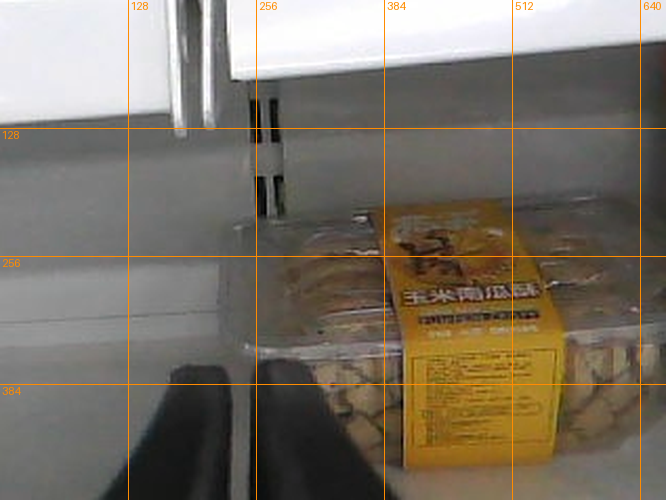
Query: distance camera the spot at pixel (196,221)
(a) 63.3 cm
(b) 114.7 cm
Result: a
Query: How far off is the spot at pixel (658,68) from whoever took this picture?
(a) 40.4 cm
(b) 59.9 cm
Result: b
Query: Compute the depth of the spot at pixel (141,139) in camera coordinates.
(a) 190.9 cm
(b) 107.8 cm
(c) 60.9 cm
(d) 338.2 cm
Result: c
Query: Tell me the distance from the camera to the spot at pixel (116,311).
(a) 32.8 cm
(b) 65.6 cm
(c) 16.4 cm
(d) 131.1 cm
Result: b
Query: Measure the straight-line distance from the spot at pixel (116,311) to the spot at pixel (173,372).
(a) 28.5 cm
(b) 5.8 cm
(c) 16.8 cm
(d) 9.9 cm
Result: b
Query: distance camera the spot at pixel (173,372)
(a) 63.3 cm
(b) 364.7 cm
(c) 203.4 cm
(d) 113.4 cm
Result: a
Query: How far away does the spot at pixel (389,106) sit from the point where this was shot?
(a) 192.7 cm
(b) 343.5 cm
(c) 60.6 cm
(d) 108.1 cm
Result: c
